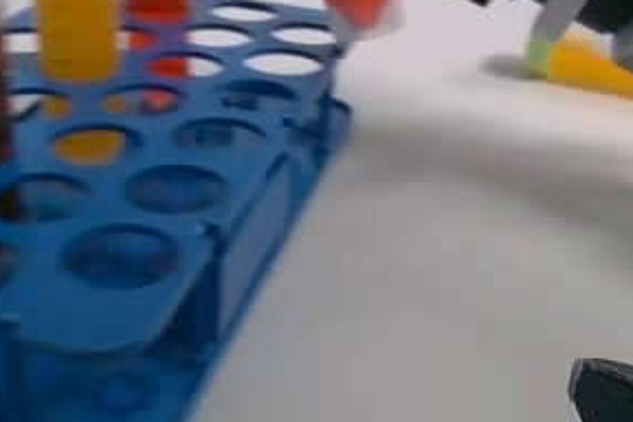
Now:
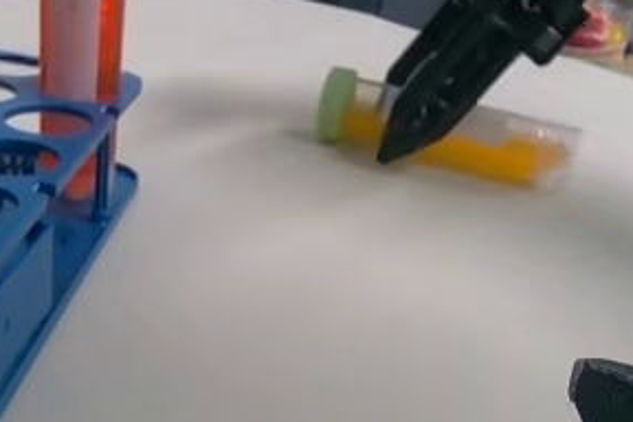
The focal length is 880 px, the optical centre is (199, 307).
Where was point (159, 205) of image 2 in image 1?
[372, 139]
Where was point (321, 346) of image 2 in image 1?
[529, 266]
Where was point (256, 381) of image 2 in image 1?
[468, 295]
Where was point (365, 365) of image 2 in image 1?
[571, 285]
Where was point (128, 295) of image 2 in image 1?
[350, 218]
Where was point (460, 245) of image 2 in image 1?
out of view
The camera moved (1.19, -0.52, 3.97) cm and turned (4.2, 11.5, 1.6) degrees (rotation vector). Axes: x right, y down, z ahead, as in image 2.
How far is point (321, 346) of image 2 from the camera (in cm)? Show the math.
Match in image 1: (529, 266)
Lens distortion: small
With the camera's turn undone = (529, 266) rotated by (-4.2, -11.5, -1.6) degrees = (339, 325)
Disparity in y = 325 − 346 = -21 px
Pixels from centre = 325 − 307 = 18 px
Depth = (focal length × move down − pixels from centre × move ahead) / disparity = (880 × (-0.52) − 18 × 3.97) / (-21) = (-457.6 − 71.46) / (-21) = -529.06 / (-21) = 25.2 cm
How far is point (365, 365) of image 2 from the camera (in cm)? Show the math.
Match in image 1: (571, 285)
Lens distortion: small
With the camera's turn undone = (571, 285) rotated by (-4.2, -11.5, -1.6) degrees = (377, 342)
Disparity in y = 342 − 365 = -23 px
Pixels from centre = 342 − 307 = 35 px
Depth = (focal length × move down − pixels from centre × move ahead) / disparity = (880 × (-0.52) − 35 × 3.97) / (-23) = (-457.6 − 138.95) / (-23) = -596.55 / (-23) = 25.9 cm
